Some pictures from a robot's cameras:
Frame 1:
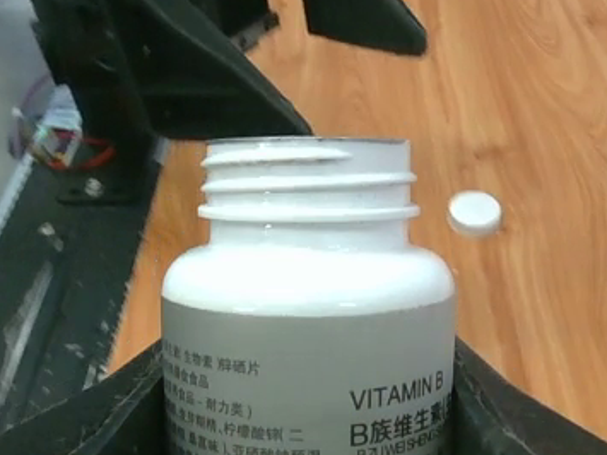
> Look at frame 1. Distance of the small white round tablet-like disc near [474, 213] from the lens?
Roughly 0.503m from the viewpoint.
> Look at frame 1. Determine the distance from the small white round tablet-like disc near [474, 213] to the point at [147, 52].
Best guess: 0.299m.
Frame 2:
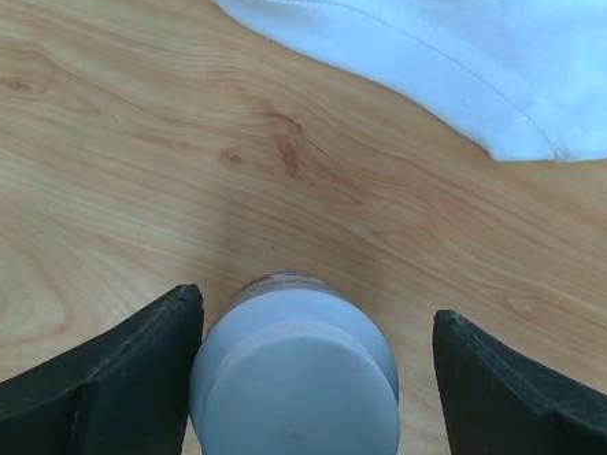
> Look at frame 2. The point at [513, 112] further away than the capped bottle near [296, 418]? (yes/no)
Yes
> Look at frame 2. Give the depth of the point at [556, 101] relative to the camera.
Estimated at 0.189m.
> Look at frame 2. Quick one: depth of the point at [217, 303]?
Approximately 0.188m.
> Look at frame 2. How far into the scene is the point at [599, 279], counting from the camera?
Estimated at 0.196m.
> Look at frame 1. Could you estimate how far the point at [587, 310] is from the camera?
Roughly 0.443m.
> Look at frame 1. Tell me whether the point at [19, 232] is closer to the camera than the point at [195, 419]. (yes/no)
No
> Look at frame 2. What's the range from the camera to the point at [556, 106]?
It's roughly 0.189m from the lens.
